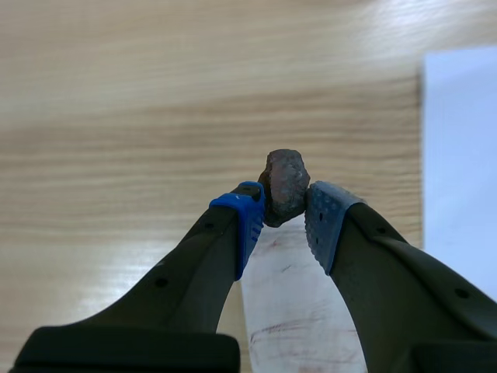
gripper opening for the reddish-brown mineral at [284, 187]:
21 mm
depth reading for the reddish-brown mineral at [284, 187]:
143 mm
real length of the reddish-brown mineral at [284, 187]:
34 mm
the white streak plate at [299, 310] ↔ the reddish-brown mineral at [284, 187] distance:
71 mm
